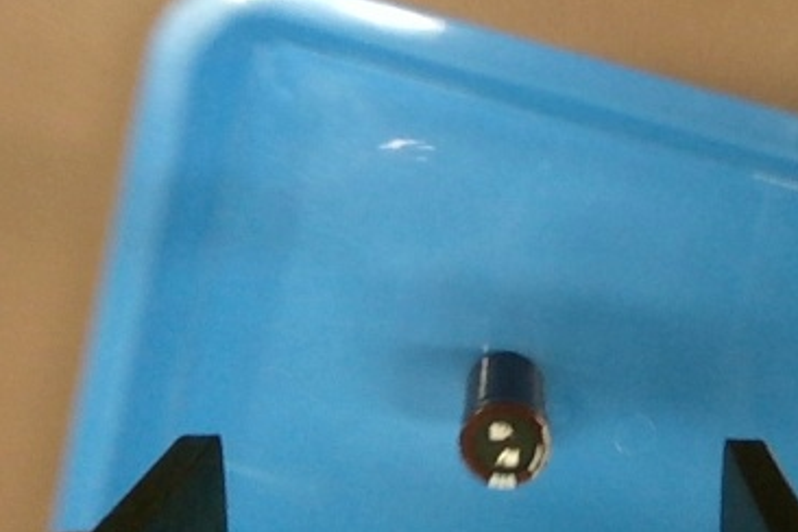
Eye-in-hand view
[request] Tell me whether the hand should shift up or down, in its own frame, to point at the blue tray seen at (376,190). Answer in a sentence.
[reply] In the tool frame, the vertical direction toward the blue tray seen at (376,190) is up.
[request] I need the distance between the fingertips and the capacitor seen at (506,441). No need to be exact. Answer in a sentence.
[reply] The capacitor seen at (506,441) is located 11 cm from the end effector's fingertips.
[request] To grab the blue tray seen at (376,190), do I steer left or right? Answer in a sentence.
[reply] Horizontally, the blue tray seen at (376,190) is offset from the gripper to the left.
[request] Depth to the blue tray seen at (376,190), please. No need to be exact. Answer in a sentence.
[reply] The blue tray seen at (376,190) has a depth from the camera of 30 cm.
